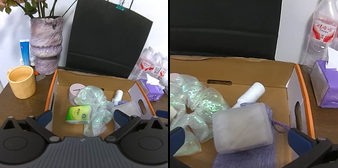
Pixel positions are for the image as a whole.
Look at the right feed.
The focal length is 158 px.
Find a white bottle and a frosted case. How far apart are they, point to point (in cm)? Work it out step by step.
White bottle: pixel (252, 94), depth ≈ 30.5 cm
Frosted case: pixel (242, 126), depth ≈ 22.4 cm
Offset across the image ≈ 5.1 cm
Depth offset = 30.5 − 22.4 = 8.1 cm
Total distance = √(offset across the image² + depth offset²) = √(5.1² + 8.1²) = 9.6 cm
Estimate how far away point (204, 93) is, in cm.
27.9
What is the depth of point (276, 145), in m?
0.26
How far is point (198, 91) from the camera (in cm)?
26.6
